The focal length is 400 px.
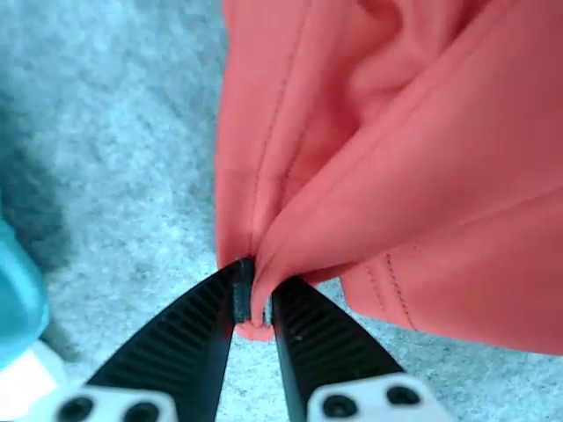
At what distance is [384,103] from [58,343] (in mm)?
133

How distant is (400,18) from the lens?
3.64 inches

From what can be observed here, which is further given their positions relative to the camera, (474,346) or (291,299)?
(474,346)

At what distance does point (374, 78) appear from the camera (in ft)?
0.324

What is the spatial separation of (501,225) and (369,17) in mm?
72

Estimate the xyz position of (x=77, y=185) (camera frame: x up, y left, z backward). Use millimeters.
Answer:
(5, 53, -110)

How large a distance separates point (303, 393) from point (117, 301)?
7.8 centimetres

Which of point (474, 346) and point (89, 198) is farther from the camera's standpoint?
point (474, 346)

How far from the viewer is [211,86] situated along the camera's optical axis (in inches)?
3.89

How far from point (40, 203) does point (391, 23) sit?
103mm

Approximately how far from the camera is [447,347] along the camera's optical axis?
0.150 metres

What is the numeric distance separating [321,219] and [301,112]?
0.030 m

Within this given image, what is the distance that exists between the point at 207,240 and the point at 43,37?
0.066 meters

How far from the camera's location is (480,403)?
6.51 inches

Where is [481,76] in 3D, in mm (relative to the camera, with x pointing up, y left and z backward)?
(31, -50, -96)

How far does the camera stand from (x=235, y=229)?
0.116 metres

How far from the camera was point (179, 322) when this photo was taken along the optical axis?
98 mm

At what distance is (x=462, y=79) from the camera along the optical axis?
0.316 feet

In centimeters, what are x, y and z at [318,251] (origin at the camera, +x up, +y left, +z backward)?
(-1.3, -1.4, -11.5)

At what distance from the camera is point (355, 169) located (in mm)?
107
